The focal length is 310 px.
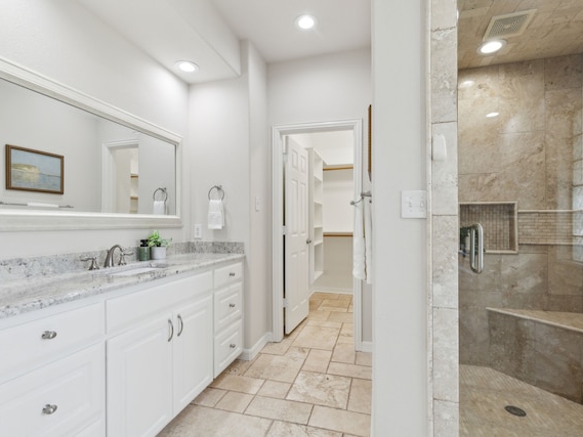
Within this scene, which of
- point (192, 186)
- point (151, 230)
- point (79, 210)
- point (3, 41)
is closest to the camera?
point (3, 41)

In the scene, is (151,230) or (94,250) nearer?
(94,250)

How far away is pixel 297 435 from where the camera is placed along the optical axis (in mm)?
1719

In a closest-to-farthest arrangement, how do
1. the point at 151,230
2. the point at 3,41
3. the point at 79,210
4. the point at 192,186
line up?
1. the point at 3,41
2. the point at 79,210
3. the point at 151,230
4. the point at 192,186

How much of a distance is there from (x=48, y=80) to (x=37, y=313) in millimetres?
1272

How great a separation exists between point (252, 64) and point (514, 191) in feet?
7.34

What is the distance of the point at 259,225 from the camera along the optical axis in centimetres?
285

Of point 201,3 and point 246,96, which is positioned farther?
point 246,96

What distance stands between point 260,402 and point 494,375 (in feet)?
4.52

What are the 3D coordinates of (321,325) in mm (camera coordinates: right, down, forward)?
(334, 1216, 3501)

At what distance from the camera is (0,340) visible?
934mm

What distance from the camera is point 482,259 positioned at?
5.42 feet

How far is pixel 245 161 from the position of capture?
2.66 metres

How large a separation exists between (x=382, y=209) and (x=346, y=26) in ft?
6.23

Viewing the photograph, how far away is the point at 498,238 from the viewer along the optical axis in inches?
69.5

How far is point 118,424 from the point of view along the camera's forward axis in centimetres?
134

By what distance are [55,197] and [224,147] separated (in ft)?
4.46

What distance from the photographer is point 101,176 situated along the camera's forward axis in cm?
197

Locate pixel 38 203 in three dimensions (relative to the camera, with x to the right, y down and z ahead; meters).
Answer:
(-1.31, -0.08, 1.59)

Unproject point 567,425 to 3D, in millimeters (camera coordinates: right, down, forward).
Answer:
(1321, 992, 1495)

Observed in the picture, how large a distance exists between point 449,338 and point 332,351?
168 centimetres

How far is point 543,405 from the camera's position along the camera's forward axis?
1.58 metres

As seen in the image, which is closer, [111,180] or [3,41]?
[3,41]
